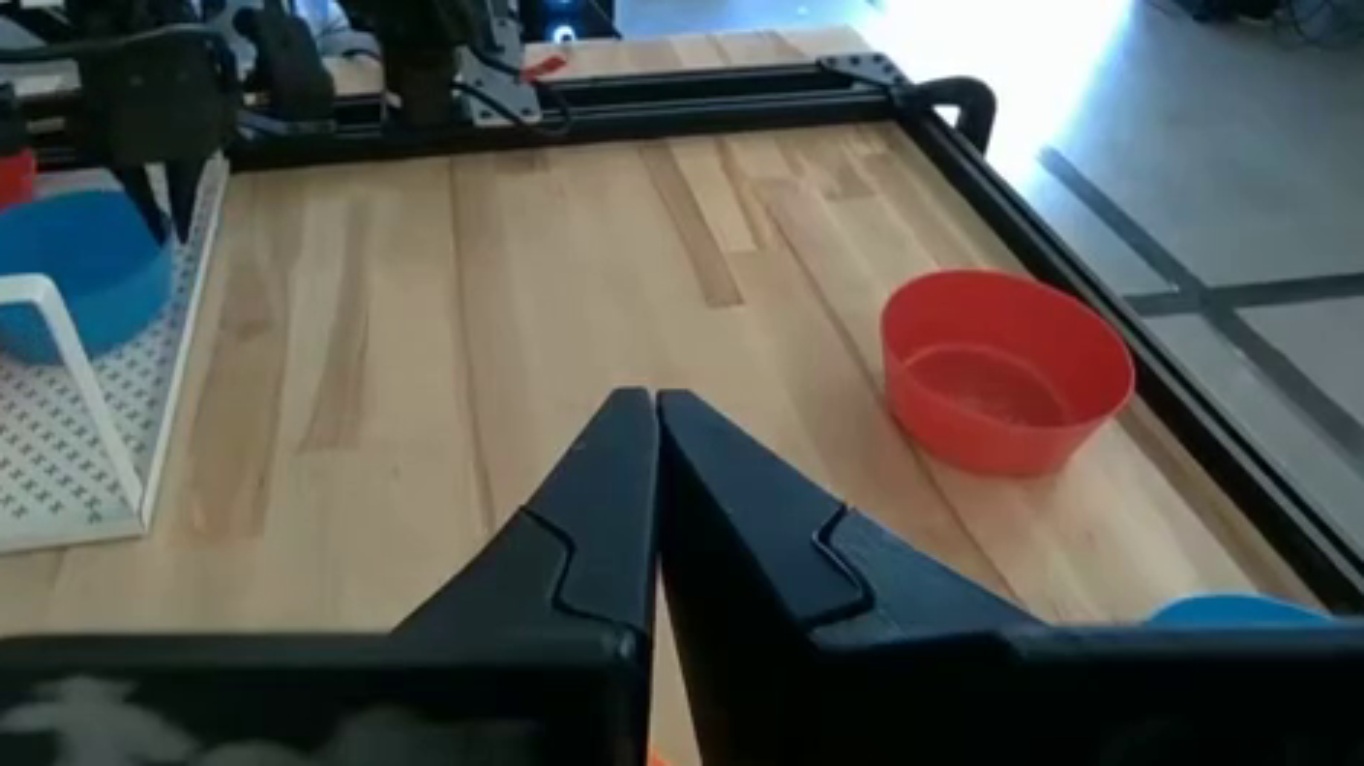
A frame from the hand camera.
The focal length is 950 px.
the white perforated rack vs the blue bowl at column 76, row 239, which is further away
The more distant is the blue bowl.
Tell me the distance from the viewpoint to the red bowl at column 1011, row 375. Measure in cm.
51.0 cm from the camera.
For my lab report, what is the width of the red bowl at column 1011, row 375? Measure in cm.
11.6 cm wide.
